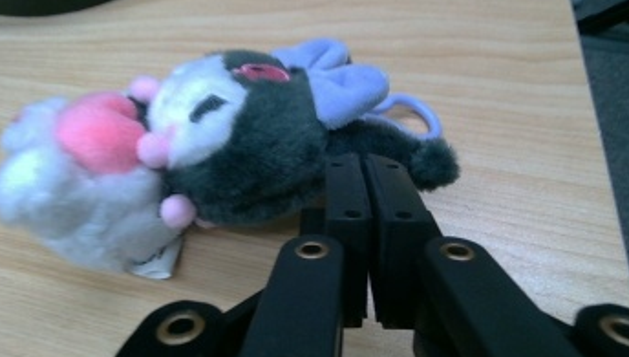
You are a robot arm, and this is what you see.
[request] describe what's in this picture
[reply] A dark grey and white plush with purple ears lies against a fluffy white and pink part on a wood-look table, with a black gripper in front.
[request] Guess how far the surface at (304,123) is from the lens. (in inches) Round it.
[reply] about 5 inches
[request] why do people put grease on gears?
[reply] It reduces friction and wear between the teeth.
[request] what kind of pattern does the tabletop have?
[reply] light wood grain
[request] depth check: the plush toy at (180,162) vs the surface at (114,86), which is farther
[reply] the surface at (114,86)
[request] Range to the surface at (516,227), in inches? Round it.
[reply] about 6 inches
